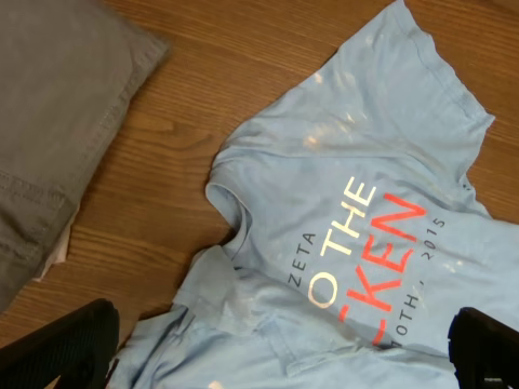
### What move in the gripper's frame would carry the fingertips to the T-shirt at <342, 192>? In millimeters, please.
60 millimeters to the right; 93 millimeters down; 273 millimeters forward

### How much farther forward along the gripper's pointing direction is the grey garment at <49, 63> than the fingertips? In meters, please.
0.210 meters

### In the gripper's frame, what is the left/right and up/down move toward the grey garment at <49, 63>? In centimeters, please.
18.1 centimeters to the left; 4.6 centimeters up

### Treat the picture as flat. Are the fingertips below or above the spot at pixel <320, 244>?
below

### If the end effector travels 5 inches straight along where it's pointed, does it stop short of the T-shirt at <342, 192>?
yep

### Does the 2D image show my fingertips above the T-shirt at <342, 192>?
nope

